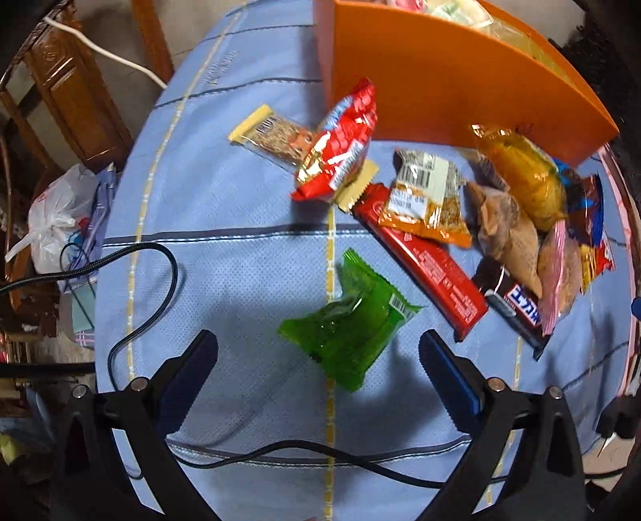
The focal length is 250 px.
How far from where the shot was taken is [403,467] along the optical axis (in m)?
0.125

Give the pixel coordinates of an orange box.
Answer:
(432,92)

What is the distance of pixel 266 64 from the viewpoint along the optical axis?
0.668ft

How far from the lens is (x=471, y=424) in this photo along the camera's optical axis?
0.055 m

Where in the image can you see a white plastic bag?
(57, 216)

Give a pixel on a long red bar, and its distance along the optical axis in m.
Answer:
(420,256), 0.144 m

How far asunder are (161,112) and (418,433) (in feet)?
1.255

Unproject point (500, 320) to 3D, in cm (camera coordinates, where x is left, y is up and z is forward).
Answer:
(-13.9, -4.3, 14.6)

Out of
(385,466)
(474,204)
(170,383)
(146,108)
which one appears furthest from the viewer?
(146,108)

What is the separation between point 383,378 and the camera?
14.1cm

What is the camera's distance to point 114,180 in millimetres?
421

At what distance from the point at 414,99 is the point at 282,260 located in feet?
0.466

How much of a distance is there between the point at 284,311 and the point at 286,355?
0.091 ft

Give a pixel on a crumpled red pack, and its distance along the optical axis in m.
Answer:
[341,143], 0.113 m

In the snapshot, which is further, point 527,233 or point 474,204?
point 474,204

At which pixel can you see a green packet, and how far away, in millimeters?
(351, 325), 135 millimeters

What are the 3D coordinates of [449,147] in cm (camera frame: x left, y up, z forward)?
(-11.5, 10.2, 17.6)

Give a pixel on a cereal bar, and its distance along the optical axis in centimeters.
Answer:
[276, 138], 16.7 centimeters

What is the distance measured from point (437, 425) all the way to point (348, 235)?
0.152m

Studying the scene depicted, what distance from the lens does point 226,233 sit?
162 millimetres

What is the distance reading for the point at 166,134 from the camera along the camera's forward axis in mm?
185

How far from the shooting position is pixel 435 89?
117 mm

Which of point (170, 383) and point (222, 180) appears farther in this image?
point (222, 180)
